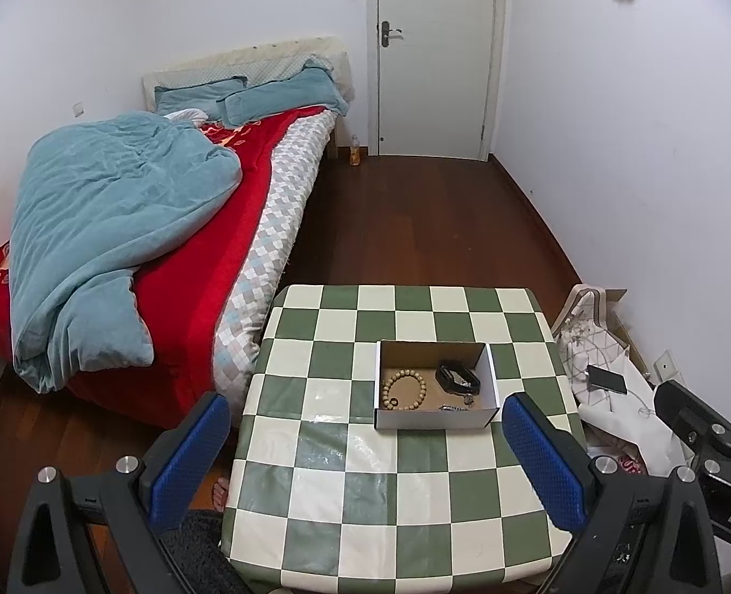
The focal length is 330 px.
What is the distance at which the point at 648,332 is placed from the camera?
811 mm

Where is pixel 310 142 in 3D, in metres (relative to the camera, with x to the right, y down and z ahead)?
(-0.247, -0.699, 1.365)

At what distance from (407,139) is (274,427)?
7.713 ft

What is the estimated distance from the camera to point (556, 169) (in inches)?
56.00

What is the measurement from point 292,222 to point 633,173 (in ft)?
3.988

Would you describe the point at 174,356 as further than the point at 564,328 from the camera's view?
No

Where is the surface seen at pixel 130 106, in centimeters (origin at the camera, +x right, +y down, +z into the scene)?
(-186.0, -150.6, 179.3)

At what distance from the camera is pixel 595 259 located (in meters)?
1.158

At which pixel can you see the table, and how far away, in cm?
[307, 498], 40.7 cm

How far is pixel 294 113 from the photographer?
5.260ft

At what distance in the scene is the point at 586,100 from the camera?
1030 mm

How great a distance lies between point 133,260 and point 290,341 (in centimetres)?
41.3

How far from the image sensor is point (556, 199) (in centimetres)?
146.1

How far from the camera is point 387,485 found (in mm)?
423

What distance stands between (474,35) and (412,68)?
0.528 m

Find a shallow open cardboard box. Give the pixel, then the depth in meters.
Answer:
[434,420], 0.458 meters

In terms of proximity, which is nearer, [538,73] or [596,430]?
[596,430]

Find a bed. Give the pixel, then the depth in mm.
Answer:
(264, 233), 840 mm

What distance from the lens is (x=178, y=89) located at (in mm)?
1822

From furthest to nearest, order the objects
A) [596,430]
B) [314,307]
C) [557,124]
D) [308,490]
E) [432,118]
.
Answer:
[432,118] > [557,124] > [596,430] > [314,307] > [308,490]

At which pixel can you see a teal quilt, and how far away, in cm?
[107, 222], 59.5 cm
